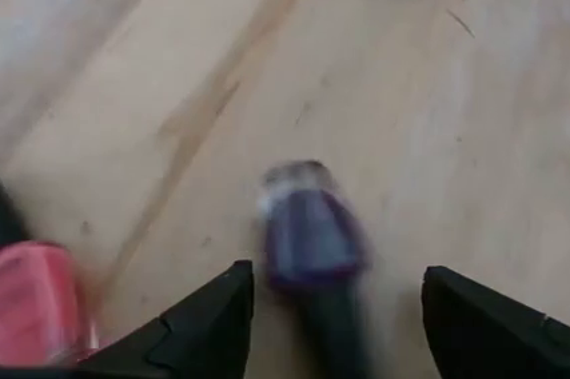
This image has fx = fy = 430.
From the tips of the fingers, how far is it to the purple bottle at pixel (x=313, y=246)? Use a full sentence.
The Euclidean distance from the gripper fingertips to the purple bottle at pixel (x=313, y=246) is 17 millimetres.
